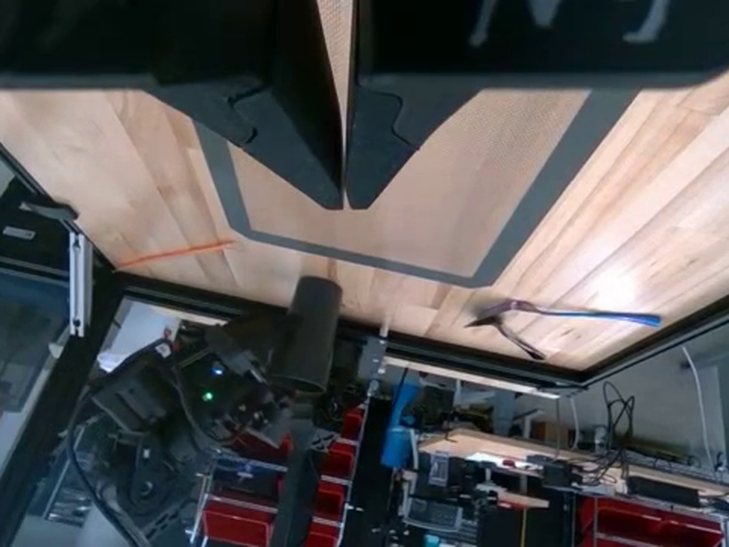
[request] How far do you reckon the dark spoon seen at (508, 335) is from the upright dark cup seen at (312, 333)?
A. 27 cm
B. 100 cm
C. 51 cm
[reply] A
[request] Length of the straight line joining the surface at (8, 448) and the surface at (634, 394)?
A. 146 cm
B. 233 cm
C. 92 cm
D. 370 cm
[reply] D
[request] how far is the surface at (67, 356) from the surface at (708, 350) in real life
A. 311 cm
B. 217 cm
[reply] A
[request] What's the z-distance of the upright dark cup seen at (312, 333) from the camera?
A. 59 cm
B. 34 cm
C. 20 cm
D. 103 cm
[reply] A
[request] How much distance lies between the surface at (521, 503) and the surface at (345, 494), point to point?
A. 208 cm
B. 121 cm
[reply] B
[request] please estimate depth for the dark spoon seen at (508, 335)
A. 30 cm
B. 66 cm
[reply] B
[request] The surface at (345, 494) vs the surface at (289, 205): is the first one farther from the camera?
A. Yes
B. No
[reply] A
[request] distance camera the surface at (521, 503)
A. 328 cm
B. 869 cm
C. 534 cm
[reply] A
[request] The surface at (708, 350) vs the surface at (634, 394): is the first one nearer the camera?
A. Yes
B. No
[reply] A
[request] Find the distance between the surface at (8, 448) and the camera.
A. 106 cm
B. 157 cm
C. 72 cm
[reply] C
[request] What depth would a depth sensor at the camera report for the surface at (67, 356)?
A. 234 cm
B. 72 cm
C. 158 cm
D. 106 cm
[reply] B
